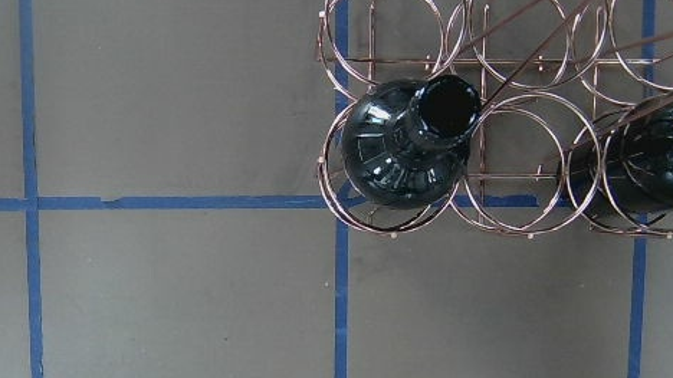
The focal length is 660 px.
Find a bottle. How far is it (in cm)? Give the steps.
Location: (426, 164)
Edge pixels: (347, 121), (468, 153)
Span in the image = √((468 - 347)² + (153 - 121)²) = 125 px
True span ≈ 6.8 cm
Distance = focal length × true span / span in the image = 660 × 6.8 / 125 = 35.9 cm
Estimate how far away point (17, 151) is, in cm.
51.9
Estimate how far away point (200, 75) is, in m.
0.51
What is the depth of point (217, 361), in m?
0.54
